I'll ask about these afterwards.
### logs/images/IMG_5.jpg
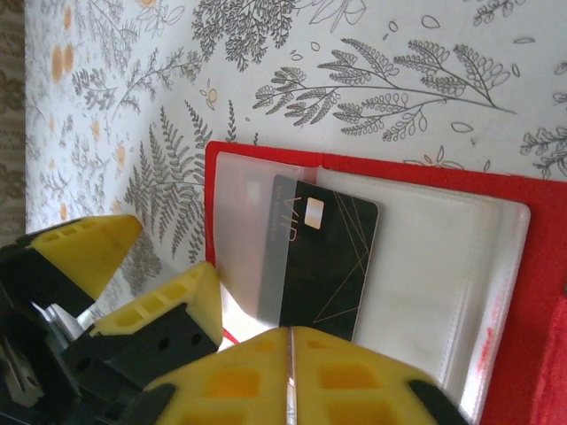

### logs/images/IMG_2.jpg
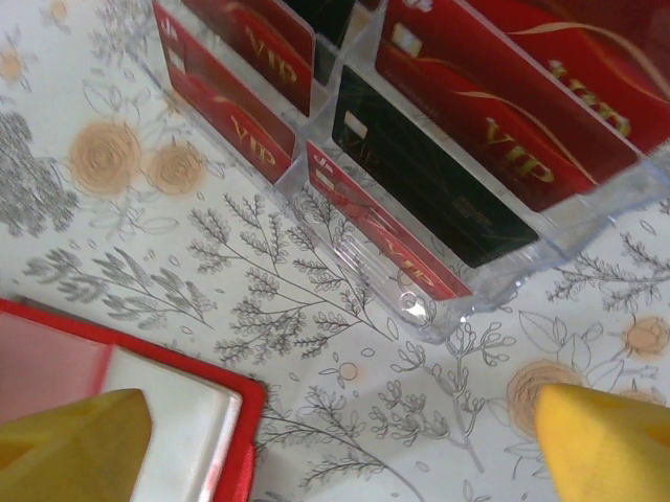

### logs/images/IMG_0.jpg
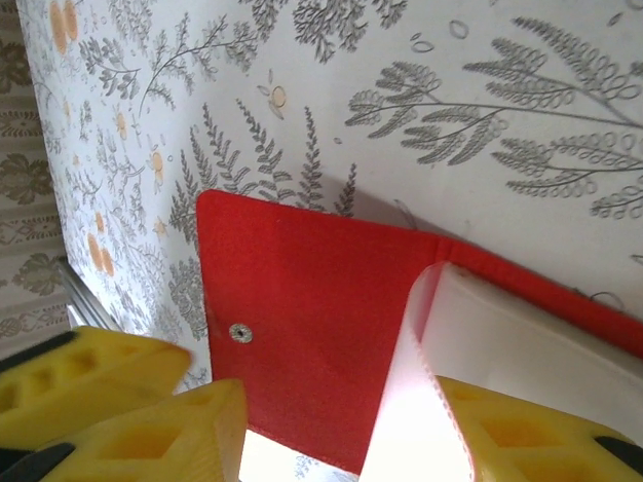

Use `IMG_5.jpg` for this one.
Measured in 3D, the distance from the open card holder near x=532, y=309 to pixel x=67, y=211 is 17 inches.
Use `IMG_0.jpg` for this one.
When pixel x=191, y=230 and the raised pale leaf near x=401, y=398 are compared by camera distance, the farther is pixel x=191, y=230.
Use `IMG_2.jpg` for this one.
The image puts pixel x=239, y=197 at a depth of 8 inches.
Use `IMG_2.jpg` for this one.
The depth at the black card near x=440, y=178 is 6 inches.
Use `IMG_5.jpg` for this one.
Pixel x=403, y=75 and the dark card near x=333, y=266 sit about 3 inches from each other.
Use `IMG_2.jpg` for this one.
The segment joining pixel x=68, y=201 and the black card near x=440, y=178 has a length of 8 inches.
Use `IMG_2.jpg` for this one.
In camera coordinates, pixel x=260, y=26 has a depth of 6 inches.
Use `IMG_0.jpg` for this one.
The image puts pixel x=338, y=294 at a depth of 5 inches.
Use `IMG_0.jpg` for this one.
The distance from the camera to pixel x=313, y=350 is 6 inches.
